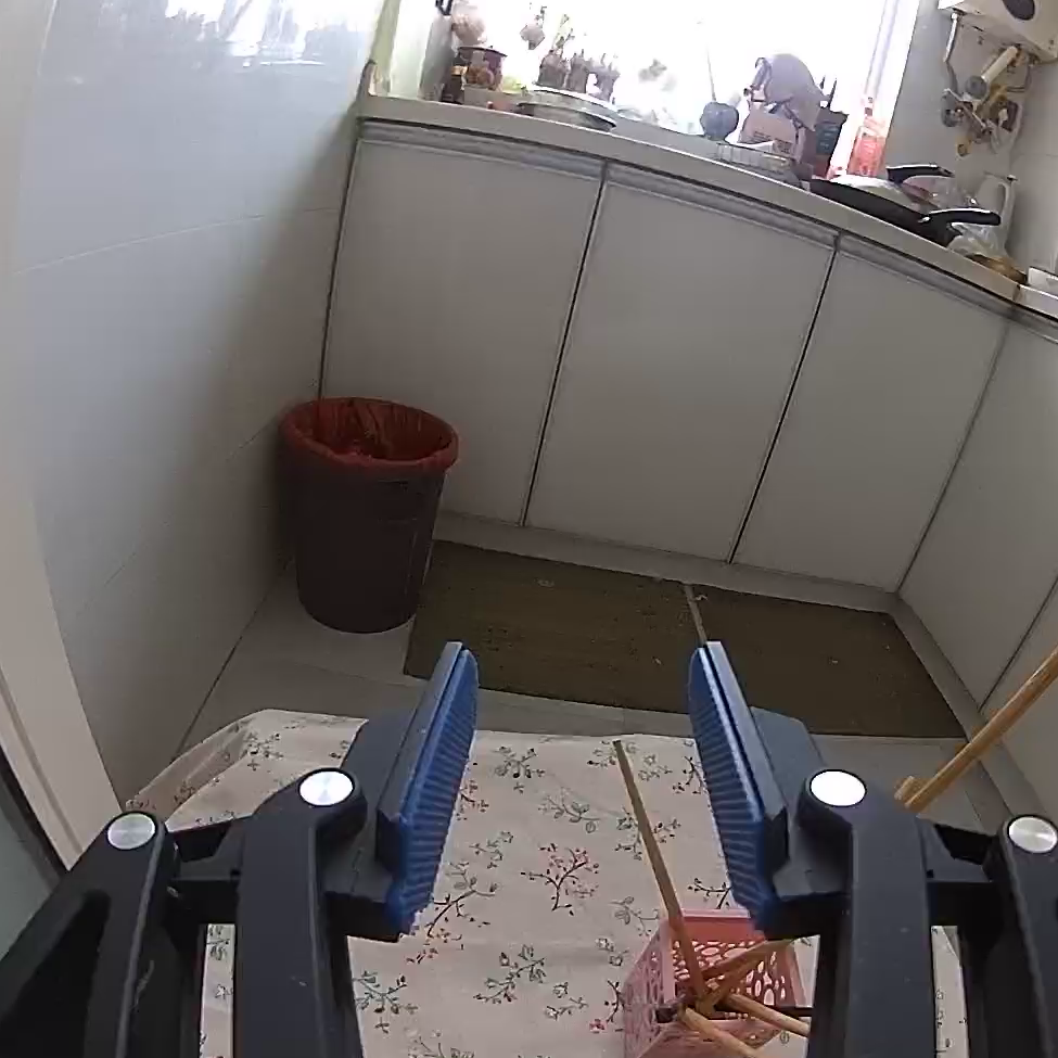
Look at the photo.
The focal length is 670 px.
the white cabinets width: 39.3 centimeters
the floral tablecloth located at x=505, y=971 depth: 34.5 centimeters
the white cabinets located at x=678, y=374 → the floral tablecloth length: 94.2 centimeters
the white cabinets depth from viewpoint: 111.1 centimeters
